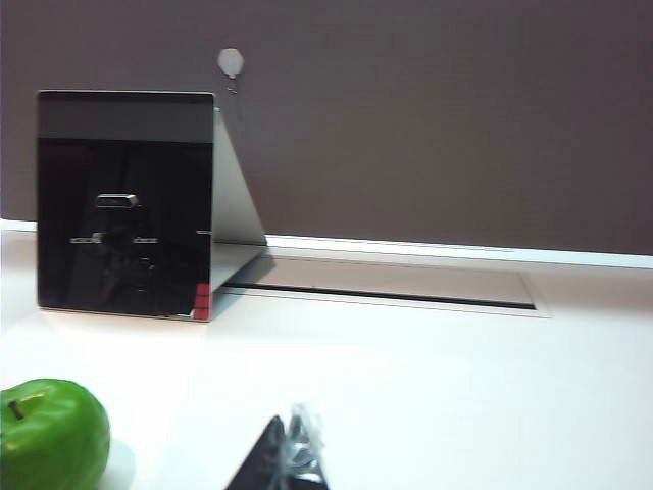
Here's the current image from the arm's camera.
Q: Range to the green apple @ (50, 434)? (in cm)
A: 24.8 cm.
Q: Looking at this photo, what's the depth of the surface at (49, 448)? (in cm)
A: 24.6 cm.
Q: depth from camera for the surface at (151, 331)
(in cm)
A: 46.8 cm.
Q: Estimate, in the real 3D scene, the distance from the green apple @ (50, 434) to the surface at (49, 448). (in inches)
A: 0.3 in.
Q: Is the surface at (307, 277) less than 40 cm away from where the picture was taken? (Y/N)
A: N.
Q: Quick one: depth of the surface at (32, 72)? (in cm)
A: 62.0 cm.
